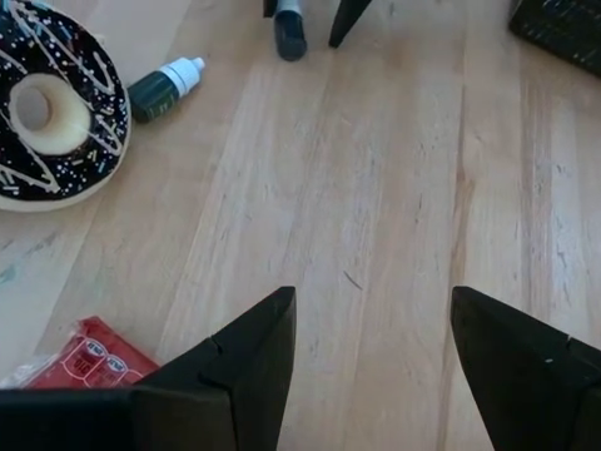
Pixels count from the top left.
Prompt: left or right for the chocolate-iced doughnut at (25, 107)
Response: left

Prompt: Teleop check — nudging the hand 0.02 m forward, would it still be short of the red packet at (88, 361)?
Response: yes

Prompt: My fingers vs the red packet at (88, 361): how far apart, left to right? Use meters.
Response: left by 0.105

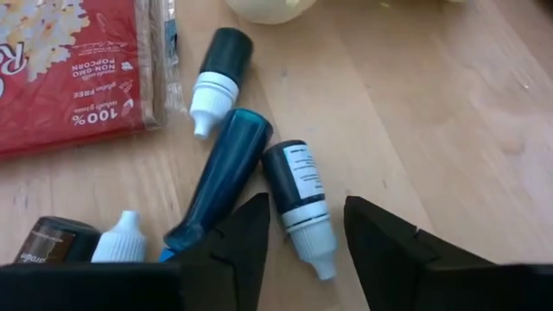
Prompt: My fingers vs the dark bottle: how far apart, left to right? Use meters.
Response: left by 0.004

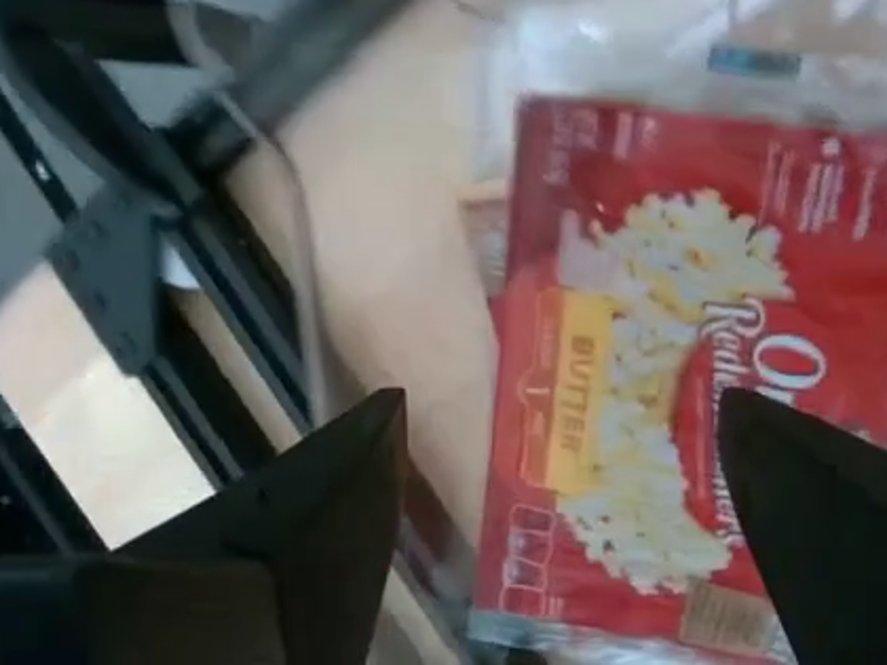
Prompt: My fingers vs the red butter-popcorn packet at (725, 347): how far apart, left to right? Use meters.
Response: right by 0.047

